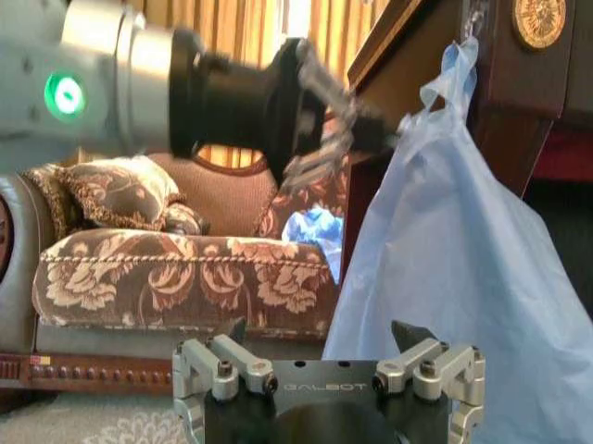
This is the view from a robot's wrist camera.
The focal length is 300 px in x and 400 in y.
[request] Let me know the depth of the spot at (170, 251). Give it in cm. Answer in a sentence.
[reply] The estimated depth of the spot at (170, 251) from the camera is 92.2 cm.
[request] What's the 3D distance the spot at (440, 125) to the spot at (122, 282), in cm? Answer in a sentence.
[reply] In the real scene, the spot at (440, 125) and the spot at (122, 282) are separated by 91.2 cm, point to point.
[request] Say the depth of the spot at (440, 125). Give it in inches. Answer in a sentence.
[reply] Measured from the camera, the spot at (440, 125) is 9.8 in away.
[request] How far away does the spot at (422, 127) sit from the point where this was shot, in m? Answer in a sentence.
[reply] Measured from the camera, the spot at (422, 127) is 0.258 m away.
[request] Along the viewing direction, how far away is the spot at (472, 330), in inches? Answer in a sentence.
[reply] The distance between the lens and the spot at (472, 330) is 9.2 in.
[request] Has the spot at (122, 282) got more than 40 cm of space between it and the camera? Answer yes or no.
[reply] yes
